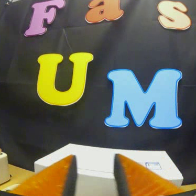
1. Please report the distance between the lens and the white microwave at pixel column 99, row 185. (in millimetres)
about 390 mm
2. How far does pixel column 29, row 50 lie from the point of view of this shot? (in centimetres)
about 91.8 cm
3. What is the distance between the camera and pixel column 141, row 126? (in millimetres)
about 715 mm
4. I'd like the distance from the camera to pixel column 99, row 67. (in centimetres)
about 80.3 cm
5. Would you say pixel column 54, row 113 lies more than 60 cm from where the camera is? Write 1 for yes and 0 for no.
1
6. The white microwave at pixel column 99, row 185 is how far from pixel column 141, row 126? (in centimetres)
about 39.1 cm
